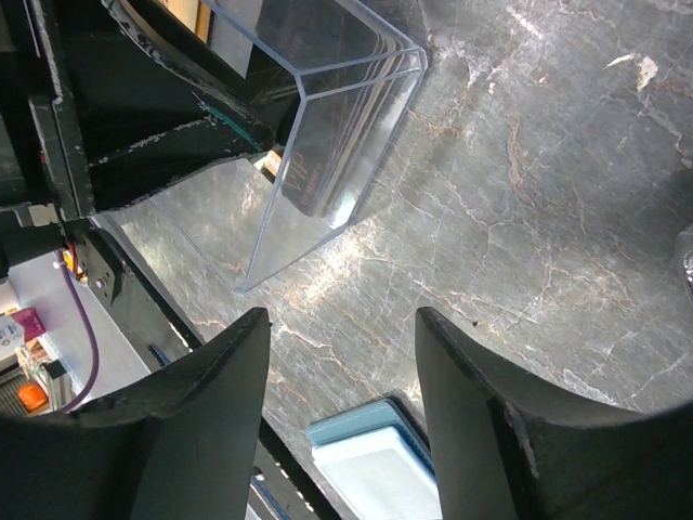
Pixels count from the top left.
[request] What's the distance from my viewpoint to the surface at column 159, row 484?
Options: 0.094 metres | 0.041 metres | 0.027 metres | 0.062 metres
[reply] 0.062 metres
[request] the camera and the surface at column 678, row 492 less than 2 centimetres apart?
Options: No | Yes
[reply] No
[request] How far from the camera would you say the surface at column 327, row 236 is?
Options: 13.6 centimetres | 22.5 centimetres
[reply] 22.5 centimetres
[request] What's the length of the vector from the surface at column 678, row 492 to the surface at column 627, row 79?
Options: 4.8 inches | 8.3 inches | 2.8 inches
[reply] 4.8 inches
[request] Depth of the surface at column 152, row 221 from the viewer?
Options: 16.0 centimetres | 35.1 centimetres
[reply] 35.1 centimetres
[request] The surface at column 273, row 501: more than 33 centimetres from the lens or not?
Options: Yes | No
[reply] Yes
